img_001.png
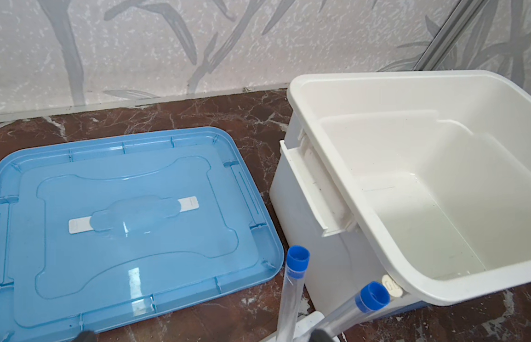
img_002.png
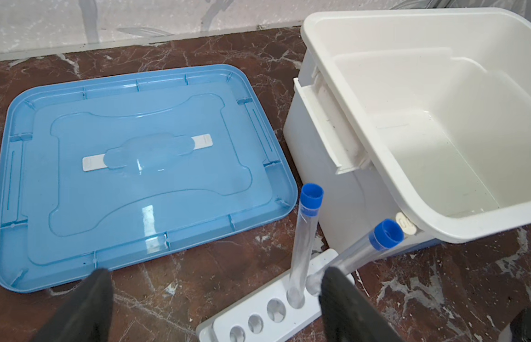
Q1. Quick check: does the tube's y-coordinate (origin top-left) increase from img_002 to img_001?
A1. yes

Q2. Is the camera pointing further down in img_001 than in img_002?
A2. no

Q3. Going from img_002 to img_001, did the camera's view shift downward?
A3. no

